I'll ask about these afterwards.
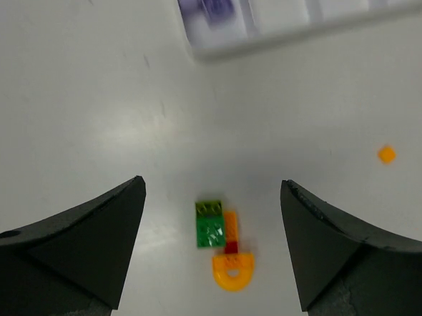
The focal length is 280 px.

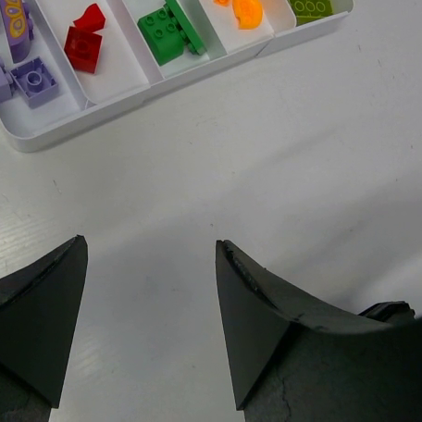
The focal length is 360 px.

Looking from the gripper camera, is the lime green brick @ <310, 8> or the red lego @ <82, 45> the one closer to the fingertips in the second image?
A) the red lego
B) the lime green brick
A)
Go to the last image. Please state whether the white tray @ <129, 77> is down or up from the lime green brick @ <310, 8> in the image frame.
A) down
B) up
A)
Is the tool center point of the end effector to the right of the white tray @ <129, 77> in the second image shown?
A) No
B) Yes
B)
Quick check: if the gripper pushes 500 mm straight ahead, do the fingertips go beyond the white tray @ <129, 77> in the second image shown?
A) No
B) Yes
B)
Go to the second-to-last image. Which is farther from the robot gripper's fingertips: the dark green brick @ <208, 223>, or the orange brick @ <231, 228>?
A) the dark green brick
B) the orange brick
B)
